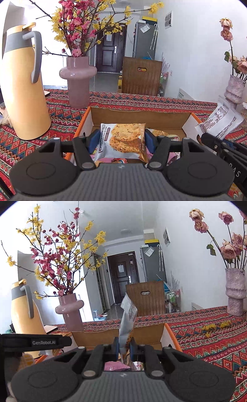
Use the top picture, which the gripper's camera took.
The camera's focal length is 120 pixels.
- Can you tell if the white cookie packet seen at [123, 141] is more than 0.09 meters away from the camera?
- Yes.
- Can you tell if the open cardboard snack box seen at [139, 117] is more than 0.2 meters away from the camera?
- Yes.
- Can you tell if the wooden chair seen at [141, 76] is more than 1.4 meters away from the camera?
- No.
